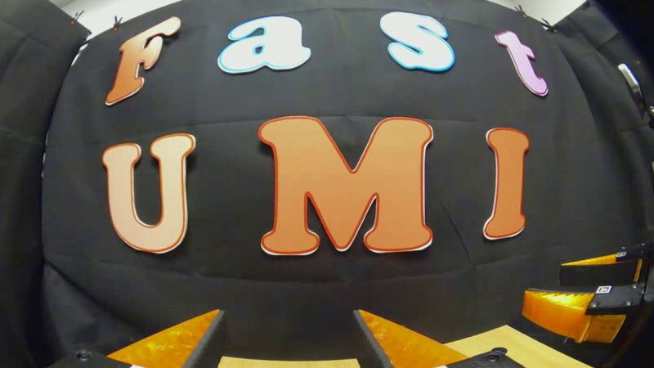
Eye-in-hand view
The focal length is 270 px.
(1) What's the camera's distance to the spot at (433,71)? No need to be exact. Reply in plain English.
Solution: The range from the camera to the spot at (433,71) is 24 inches.
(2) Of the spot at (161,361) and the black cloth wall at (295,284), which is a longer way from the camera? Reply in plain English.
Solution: Comparing the spot at (161,361) with the black cloth wall at (295,284), the object at greater depth is the black cloth wall at (295,284).
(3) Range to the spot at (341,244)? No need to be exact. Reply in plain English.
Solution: Along the camera's viewing axis, the spot at (341,244) is 22 inches out.
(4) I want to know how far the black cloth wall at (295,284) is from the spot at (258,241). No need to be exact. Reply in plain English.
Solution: In the real scene, the black cloth wall at (295,284) and the spot at (258,241) are separated by 6 inches, point to point.
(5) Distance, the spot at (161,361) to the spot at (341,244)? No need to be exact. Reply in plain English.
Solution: The distance separating the spot at (161,361) and the spot at (341,244) is roughly 21 inches.
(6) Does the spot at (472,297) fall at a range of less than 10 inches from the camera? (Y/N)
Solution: N
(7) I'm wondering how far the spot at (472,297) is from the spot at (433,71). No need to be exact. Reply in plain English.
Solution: The spot at (433,71) and the spot at (472,297) sit about 28 inches from each other.
